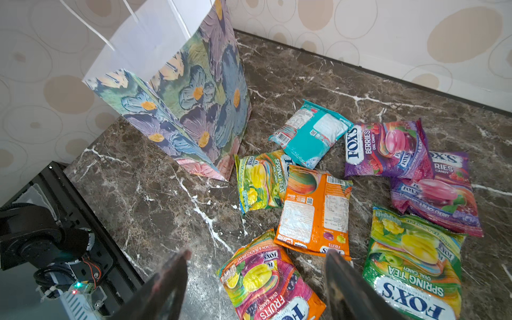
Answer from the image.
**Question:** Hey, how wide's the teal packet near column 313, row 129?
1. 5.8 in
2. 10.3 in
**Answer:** 1.

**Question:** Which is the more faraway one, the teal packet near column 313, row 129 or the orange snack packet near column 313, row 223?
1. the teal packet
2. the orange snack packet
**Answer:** 1.

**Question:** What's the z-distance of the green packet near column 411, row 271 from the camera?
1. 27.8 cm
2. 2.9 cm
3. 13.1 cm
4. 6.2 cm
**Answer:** 1.

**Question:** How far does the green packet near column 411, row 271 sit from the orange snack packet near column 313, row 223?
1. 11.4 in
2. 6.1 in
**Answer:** 2.

